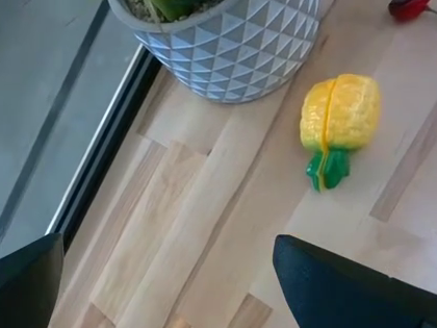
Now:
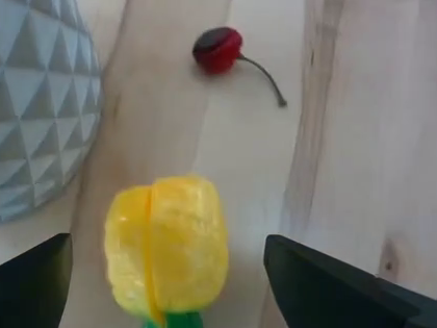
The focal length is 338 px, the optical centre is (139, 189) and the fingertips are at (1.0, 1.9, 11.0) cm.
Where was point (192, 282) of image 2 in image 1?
[349, 128]
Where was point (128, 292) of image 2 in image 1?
[310, 130]
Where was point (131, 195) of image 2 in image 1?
[324, 83]
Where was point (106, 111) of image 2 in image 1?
[316, 44]
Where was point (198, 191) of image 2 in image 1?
[365, 80]
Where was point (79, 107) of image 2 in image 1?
[304, 35]
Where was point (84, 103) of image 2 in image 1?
[307, 33]
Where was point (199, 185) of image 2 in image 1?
[366, 78]
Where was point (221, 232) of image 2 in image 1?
[375, 106]
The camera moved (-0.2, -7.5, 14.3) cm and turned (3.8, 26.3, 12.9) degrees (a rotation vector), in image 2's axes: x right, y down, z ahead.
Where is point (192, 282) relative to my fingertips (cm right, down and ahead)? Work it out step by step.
In image 1: (349, 128)
Lens distortion: small
Corrected for the turn = (349, 128) rotated by (-3.8, -26.3, -12.9) degrees = (159, 135)
Shift in y = 135 − 282 = -147 px
Pixels from centre = 135 − 189 = -54 px
Depth = (focal length × move down − pixels from centre × move ahead) ÷ shift = (338 × (-7.5) − (-54) × 14.3) ÷ (-147) = (-2535 − (-772.2)) ÷ (-147) = -1762.8 ÷ (-147) = 12.0 cm
Right of the camera = (x − centre x) × depth ÷ focal length = (192 − 139) × 12.0 ÷ 338 = 1.9 cm
Down from the camera = (y − centre y) × depth ÷ focal length = (282 − 189) × 12.0 ÷ 338 = 3.3 cm
From the fingertips = (right, down, depth) − fingertips = (1.9, 3.3, 12.0) − (1.0, 1.9, 11.0) = (0.9, 1.4, 1.0) cm
Would closing now pinch that exact spot? maybe
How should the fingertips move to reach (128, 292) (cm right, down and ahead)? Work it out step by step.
In image 1: (310, 130)
Lens distortion: small
Corrected for the turn = (310, 130) rotated by (-3.8, -26.3, -12.9) degrees = (130, 142)
Shift in y = 142 − 292 = -150 px
Pixels from centre = 142 − 189 = -47 px
Depth = (focal length × move down − pixels from centre × move ahead) ÷ shift = (338 × (-7.5) − (-47) × 14.3) ÷ (-150) = (-2535 − (-672.1)) ÷ (-150) = -1862.9 ÷ (-150) = 12.4 cm
Right of the camera = (x − centre x) × depth ÷ focal length = (128 − 139) × 12.4 ÷ 338 = -0.4 cm
Down from the camera = (y − centre y) × depth ÷ focal length = (292 − 189) × 12.4 ÷ 338 = 3.8 cm
From the fingertips = (right, down, depth) − fingertips = (-0.4, 3.8, 12.4) − (1.0, 1.9, 11.0) = (-1.4, 1.9, 1.4) cm
Would closing now pinch that exact spot? no
